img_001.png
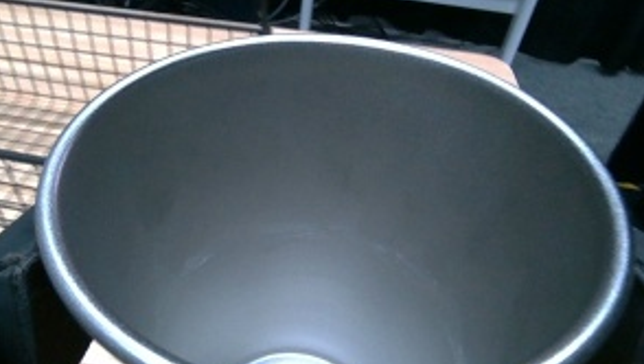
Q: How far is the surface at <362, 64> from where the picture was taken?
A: 10.1 centimeters
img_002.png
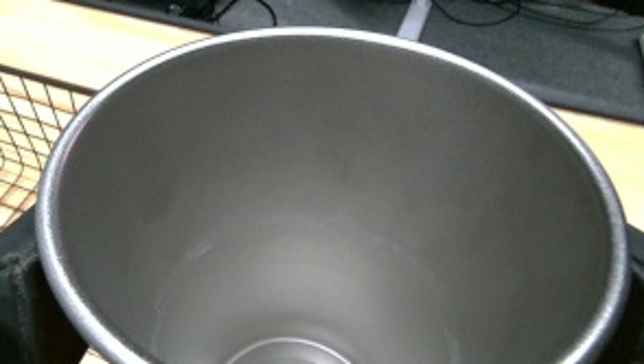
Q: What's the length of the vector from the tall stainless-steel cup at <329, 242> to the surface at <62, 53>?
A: 29.8 centimeters
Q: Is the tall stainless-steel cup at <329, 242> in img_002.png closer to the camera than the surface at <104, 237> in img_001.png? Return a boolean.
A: false
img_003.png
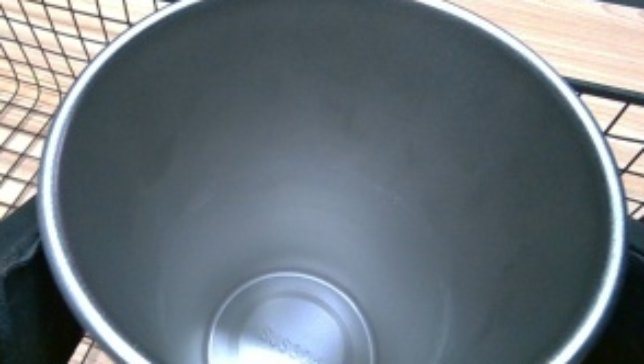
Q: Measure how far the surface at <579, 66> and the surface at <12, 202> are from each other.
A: 29.0 centimeters
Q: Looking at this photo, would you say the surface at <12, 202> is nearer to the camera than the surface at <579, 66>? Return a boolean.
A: true
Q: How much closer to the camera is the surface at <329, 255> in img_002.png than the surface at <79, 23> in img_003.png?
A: 13.7 centimeters
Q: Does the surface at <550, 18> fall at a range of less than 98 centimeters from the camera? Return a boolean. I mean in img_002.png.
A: false
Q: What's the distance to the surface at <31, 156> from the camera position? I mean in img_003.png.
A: 20.3 centimeters
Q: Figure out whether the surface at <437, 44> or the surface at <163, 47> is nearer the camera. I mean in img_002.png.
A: the surface at <163, 47>
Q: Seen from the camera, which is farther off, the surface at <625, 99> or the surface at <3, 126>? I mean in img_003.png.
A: the surface at <3, 126>
